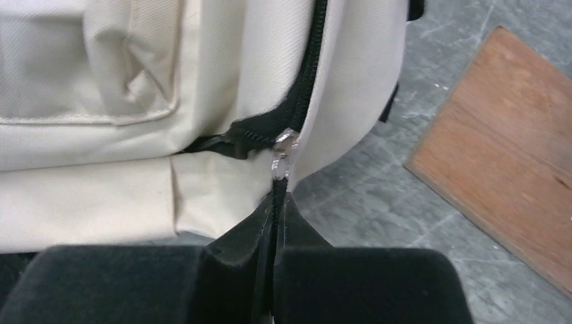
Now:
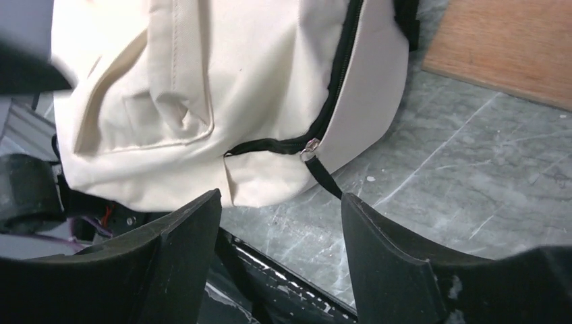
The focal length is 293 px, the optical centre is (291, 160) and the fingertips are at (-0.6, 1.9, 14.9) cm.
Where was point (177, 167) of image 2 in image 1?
[82, 164]
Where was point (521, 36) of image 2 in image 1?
[483, 170]
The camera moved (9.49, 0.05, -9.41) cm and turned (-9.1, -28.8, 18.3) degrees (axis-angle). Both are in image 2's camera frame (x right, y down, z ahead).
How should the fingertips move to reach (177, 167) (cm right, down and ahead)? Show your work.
Match in image 1: (82, 164)
Lens distortion: small
With the camera's turn undone = (82, 164) rotated by (9.1, 28.8, -18.3) degrees = (258, 153)
Disparity in x = 258 - 177 = 81 px
Pixels from centre = 258 - 291 = -33 px
Depth = (focal length * move right - pixels from centre * move ahead) / disparity = (293 * 9.49 - (-33) * (-9.41)) / 81 = (2780.57 - 310.53) / 81 = 2470.04 / 81 = 30.5 cm
Right of the camera = (x - centre x) * depth / focal length = (177 - 291) * 30.5 / 293 = -11.9 cm
Down from the camera = (y - centre y) * depth / focal length = (167 - 160) * 30.5 / 293 = 0.7 cm
Offset = (right, down, depth) - fingertips = (-11.9, 0.7, 30.5) - (-0.6, 1.9, 14.9) = (-11.3, -1.2, 15.6) cm
Between the fingers? no
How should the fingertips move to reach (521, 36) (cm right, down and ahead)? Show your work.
Match in image 1: (483, 170)
Lens distortion: small
With the camera's turn undone = (483, 170) rotated by (9.1, 28.8, -18.3) degrees = (831, -37)
Disparity in x = 831 - 521 = 310 px
Pixels from centre = 831 - 291 = 540 px
Depth = (focal length * move right - pixels from centre * move ahead) / disparity = (293 * 9.49 - 540 * (-9.41)) / 310 = (2780.57 - (-5081.4)) / 310 = 7861.97 / 310 = 25.4 cm
Right of the camera ~ 20.2 cm
Down from the camera ~ -10.9 cm
Offset = (right, down, depth) - fingertips = (20.2, -10.9, 25.4) - (-0.6, 1.9, 14.9) = (20.8, -12.8, 10.5) cm
Between the fingers? no
